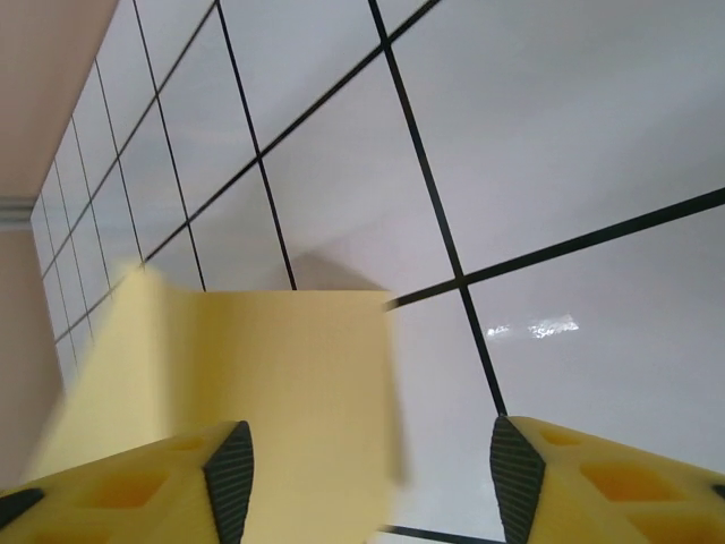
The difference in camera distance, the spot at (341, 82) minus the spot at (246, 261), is -7.1cm.
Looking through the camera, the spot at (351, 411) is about 19.5cm away.
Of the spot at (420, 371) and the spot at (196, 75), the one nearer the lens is the spot at (420, 371).
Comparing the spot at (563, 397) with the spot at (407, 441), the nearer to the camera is the spot at (563, 397).
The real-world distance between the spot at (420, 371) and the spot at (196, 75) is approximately 23.5cm.
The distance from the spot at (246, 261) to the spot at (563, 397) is 19.0cm.
